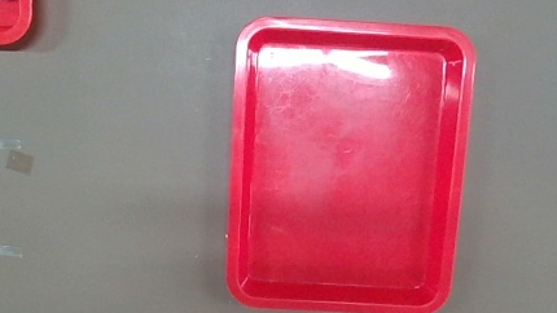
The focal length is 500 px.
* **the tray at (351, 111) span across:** 25.9 cm
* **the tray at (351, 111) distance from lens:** 58.2 cm
